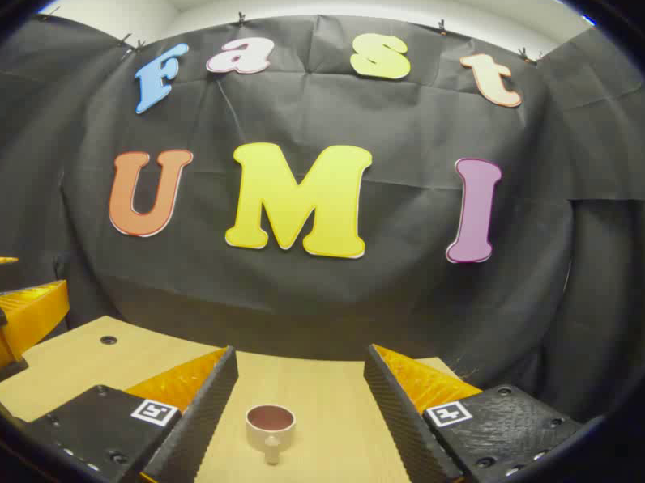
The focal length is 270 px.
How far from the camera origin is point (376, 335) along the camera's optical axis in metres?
0.688

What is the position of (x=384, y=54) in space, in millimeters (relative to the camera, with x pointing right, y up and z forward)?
(236, 749, 676)

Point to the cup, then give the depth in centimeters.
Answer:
[270,426], 32.5 centimeters

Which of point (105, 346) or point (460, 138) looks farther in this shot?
point (460, 138)

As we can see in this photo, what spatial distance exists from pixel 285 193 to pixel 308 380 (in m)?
0.546

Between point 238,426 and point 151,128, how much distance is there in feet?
3.099

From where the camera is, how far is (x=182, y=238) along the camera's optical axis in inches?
24.76

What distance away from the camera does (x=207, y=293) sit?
64.1 cm

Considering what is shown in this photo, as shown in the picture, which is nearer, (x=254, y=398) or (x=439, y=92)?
(x=254, y=398)

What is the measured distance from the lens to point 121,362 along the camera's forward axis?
431mm

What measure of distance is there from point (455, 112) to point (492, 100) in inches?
8.20

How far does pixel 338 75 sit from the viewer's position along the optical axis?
2.186 ft

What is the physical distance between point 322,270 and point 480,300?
19.03 inches

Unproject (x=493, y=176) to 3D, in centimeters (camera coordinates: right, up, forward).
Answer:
(49.7, 20.7, 61.0)

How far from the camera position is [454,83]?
0.656m

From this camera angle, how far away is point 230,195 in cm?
64.7

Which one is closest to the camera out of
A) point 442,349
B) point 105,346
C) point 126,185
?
point 105,346

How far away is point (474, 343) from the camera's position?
667mm
